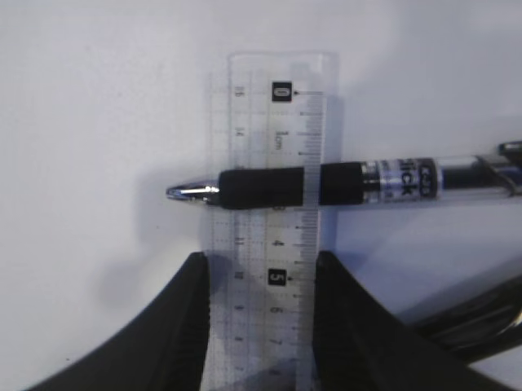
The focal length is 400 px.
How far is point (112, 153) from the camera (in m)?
0.12
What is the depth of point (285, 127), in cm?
10.9
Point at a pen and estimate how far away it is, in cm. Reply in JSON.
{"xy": [416, 179], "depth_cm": 10.3}
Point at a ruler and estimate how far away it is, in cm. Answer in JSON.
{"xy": [267, 110], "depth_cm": 10.9}
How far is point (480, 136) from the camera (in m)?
0.11
